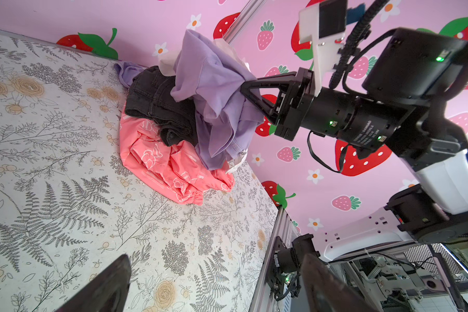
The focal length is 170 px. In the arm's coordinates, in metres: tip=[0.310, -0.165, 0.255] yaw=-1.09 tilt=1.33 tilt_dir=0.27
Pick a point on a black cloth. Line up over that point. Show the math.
Black cloth: at (158, 99)
Where the gripper would land: below the picture
Gap right in the picture ≈ -0.045 m
Gap up in the picture ≈ 0.342 m
Picture right, in the arm's axes = (cos(yaw), sin(yaw)) = (cos(-1.09), sin(-1.09)) = (0.462, -0.887)
Picture up, in the arm's axes = (-sin(yaw), cos(yaw)) = (0.887, 0.462)
Move = gap right × picture right + gap up × picture up = -0.045 × (0.462, -0.887) + 0.342 × (0.887, 0.462) = (0.283, 0.198) m
New position = tip + move = (0.310, -0.165) + (0.283, 0.198) = (0.593, 0.033) m
Length of the move = √(0.283² + 0.198²) = 0.345 m
Lined up before the move (within 0.02 m)? 0.345 ≥ 0.02, so no
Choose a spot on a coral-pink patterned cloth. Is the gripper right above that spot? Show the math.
Coral-pink patterned cloth: at (164, 162)
Where the gripper would land: below the picture
Gap right in the picture ≈ 0.023 m
Gap up in the picture ≈ 0.245 m
Picture right, in the arm's axes = (cos(yaw), sin(yaw)) = (cos(-1.09), sin(-1.09)) = (0.462, -0.887)
Picture up, in the arm's axes = (-sin(yaw), cos(yaw)) = (0.887, 0.462)
Move = gap right × picture right + gap up × picture up = 0.023 × (0.462, -0.887) + 0.245 × (0.887, 0.462) = (0.228, 0.093) m
New position = tip + move = (0.310, -0.165) + (0.228, 0.093) = (0.538, -0.072) m
Length of the move = √(0.228² + 0.093²) = 0.246 m
Lined up (within 0.02 m)? 0.246 ≥ 0.02, so no
